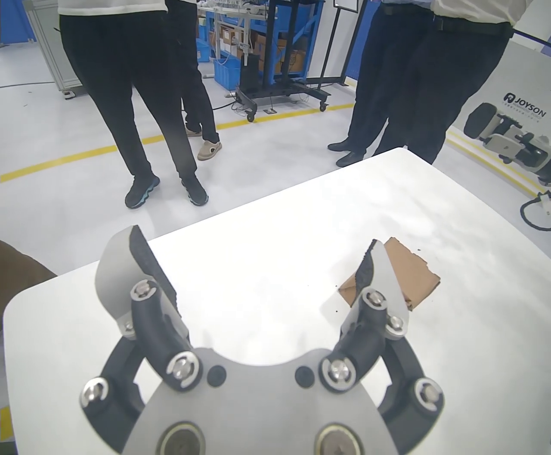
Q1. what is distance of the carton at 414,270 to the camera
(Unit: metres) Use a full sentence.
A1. The camera's distance to the carton at 414,270 comes out to 0.27m.

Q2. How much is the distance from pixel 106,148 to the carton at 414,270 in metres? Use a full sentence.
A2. In the real scene, pixel 106,148 and the carton at 414,270 are separated by 1.91m, point to point.

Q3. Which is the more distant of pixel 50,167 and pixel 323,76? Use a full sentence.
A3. Of the two, pixel 50,167 and pixel 323,76, the farther is pixel 323,76.

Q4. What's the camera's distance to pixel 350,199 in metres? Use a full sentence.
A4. By my estimate, pixel 350,199 is 0.46m from the camera.

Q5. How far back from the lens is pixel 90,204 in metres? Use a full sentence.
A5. From where the picture was taken, pixel 90,204 is about 1.12m away.

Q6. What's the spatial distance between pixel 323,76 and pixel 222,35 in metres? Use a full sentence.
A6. The direct distance between pixel 323,76 and pixel 222,35 works out to 1.59m.

